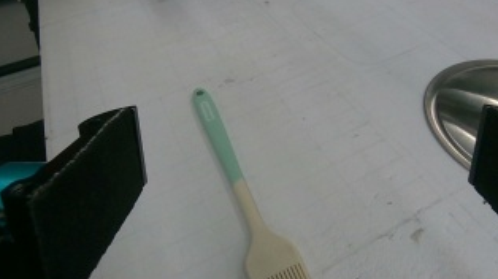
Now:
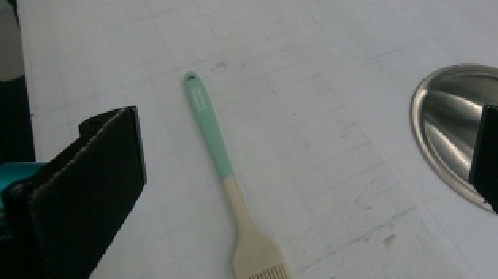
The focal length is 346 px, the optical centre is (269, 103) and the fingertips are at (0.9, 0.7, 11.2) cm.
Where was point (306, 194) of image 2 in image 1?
[322, 193]
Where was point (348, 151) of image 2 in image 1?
[362, 149]
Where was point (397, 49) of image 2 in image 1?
[403, 53]
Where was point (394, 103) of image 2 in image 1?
[406, 101]
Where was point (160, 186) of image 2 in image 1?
[170, 194]
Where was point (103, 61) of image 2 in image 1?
[116, 86]
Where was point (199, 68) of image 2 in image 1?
[207, 85]
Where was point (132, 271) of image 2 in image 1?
out of view
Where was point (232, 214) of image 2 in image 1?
[243, 217]
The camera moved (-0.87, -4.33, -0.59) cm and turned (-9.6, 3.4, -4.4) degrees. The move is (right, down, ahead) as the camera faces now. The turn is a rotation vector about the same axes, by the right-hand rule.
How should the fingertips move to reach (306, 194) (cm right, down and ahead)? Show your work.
In image 1: (322, 193)
Lens distortion: small
With the camera's turn undone = (322, 193) rotated by (9.6, -3.4, 4.4) degrees = (295, 136)
Parallax in y = 136 - 194 = -58 px
Pixels from centre = 136 - 103 = 33 px
Depth = (focal length · move down - pixels from centre · move ahead) / parallax = (346 · (-4.33) - 33 · (-0.59)) / (-58) = (-1498.18 - (-19.47)) / (-58) = -1478.71 / (-58) = 25.5 cm
Right of the camera = (x - centre x) · depth / focal length = (306 - 269) · 25.5 / 346 = 2.7 cm
Down from the camera = (y - centre y) · depth / focal length = (194 - 103) · 25.5 / 346 = 6.7 cm
From the fingertips = (right, down, depth) - fingertips = (2.7, 6.7, 25.5) - (0.9, 0.7, 11.2) = (1.8, 6.0, 14.3) cm
Between the fingers? no
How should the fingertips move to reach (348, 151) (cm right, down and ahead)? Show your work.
In image 1: (362, 149)
Lens distortion: small
With the camera's turn undone = (362, 149) rotated by (9.6, -3.4, 4.4) degrees = (338, 97)
Parallax in y = 97 - 151 = -54 px
Pixels from centre = 97 - 103 = -6 px
Depth = (focal length · move down - pixels from centre · move ahead) / parallax = (346 · (-4.33) - (-6) · (-0.59)) / (-54) = (-1498.18 - 3.54) / (-54) = -1501.72 / (-54) = 27.8 cm
Right of the camera = (x - centre x) · depth / focal length = (348 - 269) · 27.8 / 346 = 6.3 cm
Down from the camera = (y - centre y) · depth / focal length = (151 - 103) · 27.8 / 346 = 3.9 cm
From the fingertips = (right, down, depth) - fingertips = (6.3, 3.9, 27.8) - (0.9, 0.7, 11.2) = (5.4, 3.2, 16.6) cm
Between the fingers? no
